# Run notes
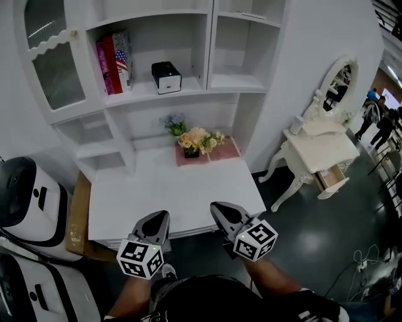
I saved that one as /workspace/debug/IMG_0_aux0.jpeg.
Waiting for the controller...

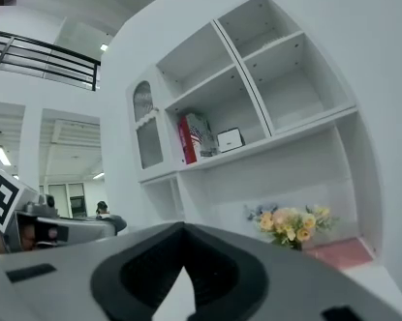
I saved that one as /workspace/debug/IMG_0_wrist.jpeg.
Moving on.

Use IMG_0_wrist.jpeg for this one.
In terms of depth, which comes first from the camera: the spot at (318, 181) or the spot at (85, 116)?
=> the spot at (318, 181)
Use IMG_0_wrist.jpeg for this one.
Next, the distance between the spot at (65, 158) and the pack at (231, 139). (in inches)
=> 175.8 inches
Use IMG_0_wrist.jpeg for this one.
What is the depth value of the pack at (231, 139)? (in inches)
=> Roughly 20.8 inches.
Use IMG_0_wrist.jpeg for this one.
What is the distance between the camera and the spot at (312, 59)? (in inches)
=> Somewhere near 16.5 inches.
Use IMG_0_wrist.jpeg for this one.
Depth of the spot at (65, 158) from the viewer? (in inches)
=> The camera is 118.2 inches from the spot at (65, 158).
